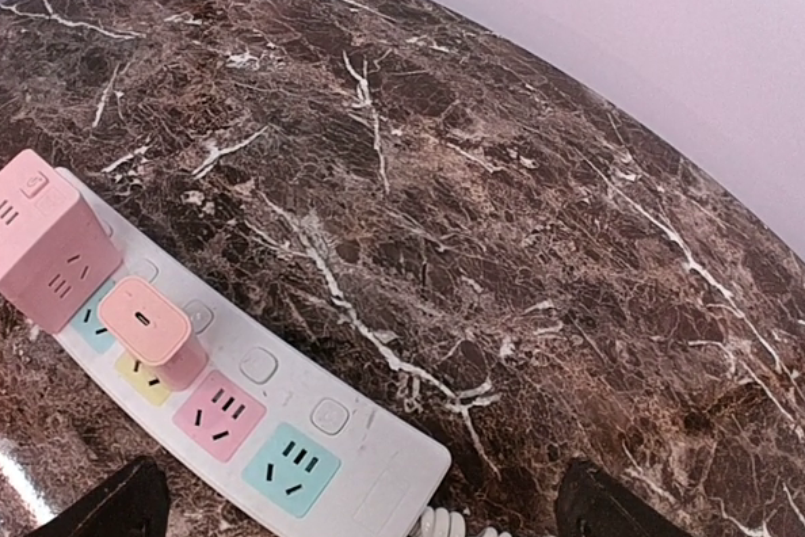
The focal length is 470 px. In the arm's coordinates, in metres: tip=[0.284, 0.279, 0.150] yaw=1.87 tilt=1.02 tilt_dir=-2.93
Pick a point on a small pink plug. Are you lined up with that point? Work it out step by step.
Small pink plug: pixel (141, 317)
Going straight down, the gripper lands at: (330, 505)
Error right in the image ~ -0.084 m
Error up in the image ~ 0.067 m
Image right, in the arm's axes = (cos(yaw), sin(yaw)) = (cos(1.87), sin(1.87)) = (-0.295, 0.956)
Image up, in the arm's axes = (-sin(yaw), cos(yaw)) = (-0.956, -0.295)
Move = error right * image right + error up * image up = -0.084 * (-0.295, 0.956) + 0.067 * (-0.956, -0.295) = (-0.039, -0.100) m
New position = tip + move = (0.284, 0.279) + (-0.039, -0.100) = (0.245, 0.179) m
Distance to move = sqrt((-0.039)**2 + (-0.100)**2) = 0.107 m
Lined up (within 0.02 m)? 0.107 >= 0.02, so no
